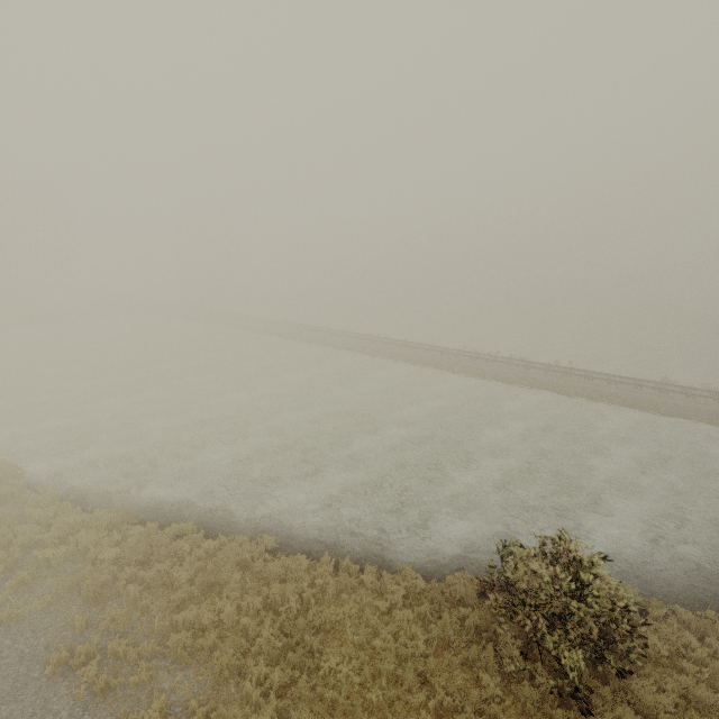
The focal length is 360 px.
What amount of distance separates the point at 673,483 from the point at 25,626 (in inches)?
894

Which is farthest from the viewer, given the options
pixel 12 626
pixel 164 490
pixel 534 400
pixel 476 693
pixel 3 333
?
pixel 3 333

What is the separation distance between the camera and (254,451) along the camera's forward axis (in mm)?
17391

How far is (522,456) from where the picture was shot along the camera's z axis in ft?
57.5

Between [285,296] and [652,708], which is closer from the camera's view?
[652,708]

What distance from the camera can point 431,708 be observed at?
7.17m

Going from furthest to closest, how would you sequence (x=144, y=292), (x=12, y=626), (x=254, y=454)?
(x=144, y=292)
(x=254, y=454)
(x=12, y=626)

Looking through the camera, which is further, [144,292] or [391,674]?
[144,292]

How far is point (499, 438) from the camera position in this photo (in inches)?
758

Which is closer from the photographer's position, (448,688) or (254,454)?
(448,688)

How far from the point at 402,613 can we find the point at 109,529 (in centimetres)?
974

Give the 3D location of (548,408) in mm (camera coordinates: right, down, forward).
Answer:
(12341, 3186, 23438)

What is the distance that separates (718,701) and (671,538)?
6235 mm

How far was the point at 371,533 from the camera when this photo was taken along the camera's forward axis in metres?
12.2

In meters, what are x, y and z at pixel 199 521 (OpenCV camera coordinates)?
(-5.50, 5.58, 12.36)

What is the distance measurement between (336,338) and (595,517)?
27734 millimetres

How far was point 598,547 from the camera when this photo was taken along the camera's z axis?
11.9 metres

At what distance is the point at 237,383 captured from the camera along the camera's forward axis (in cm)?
2683

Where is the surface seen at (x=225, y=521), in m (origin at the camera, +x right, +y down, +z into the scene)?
(-4.64, 5.61, 12.43)
